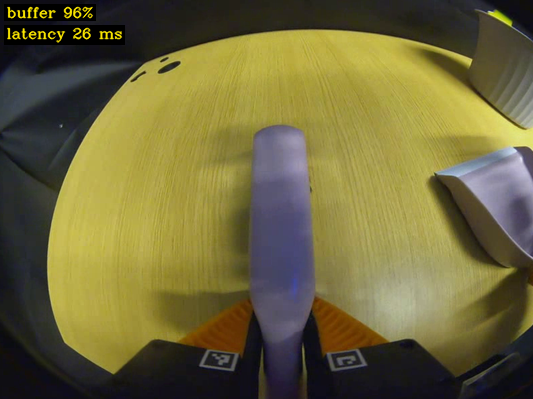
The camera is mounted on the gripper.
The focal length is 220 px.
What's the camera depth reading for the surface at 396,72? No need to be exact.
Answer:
Close to 25 centimeters.
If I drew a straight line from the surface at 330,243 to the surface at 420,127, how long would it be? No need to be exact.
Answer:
roughly 20 centimeters
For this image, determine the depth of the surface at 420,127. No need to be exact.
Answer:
Roughly 20 centimeters from the viewpoint.
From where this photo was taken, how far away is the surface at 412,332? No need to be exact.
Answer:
Its depth is about 12 centimeters.
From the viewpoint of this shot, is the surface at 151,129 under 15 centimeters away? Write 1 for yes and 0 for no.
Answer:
0
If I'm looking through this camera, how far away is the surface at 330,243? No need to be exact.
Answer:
I'd estimate 17 centimeters.
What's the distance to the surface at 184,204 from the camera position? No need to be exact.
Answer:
I'd say 20 centimeters.
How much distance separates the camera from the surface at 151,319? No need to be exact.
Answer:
It's 16 centimeters away.
